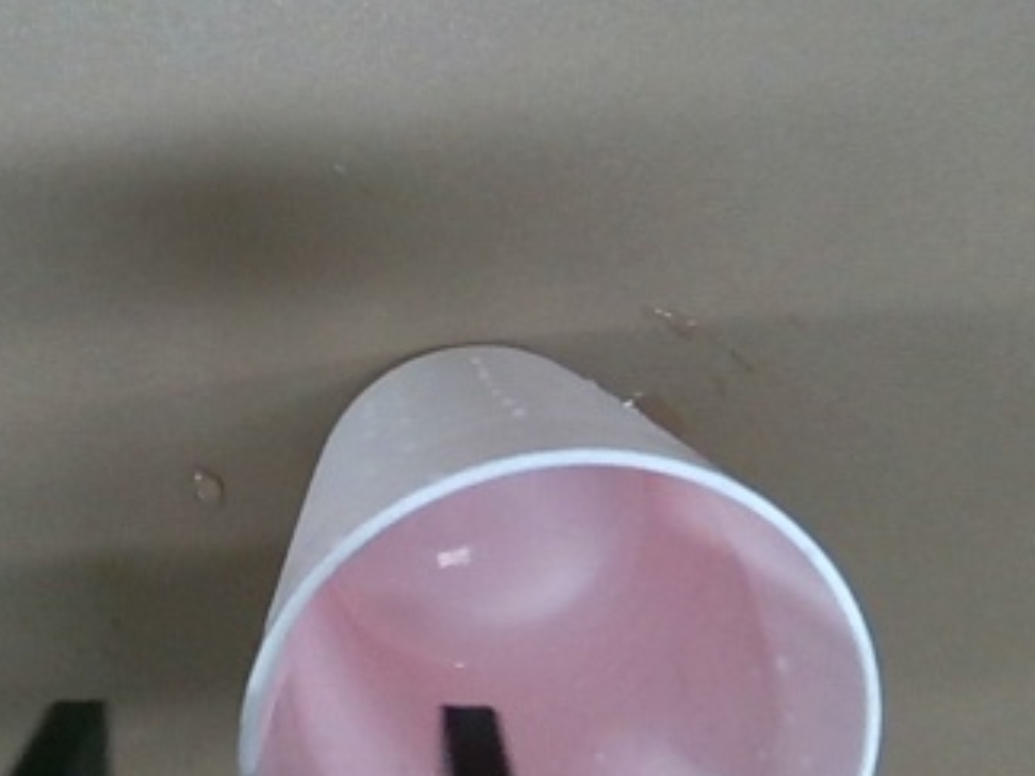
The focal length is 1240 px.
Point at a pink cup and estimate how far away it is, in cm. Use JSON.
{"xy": [512, 547], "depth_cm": 22.0}
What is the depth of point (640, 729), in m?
0.19
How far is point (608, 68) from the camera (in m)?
0.21
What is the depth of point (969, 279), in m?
0.22
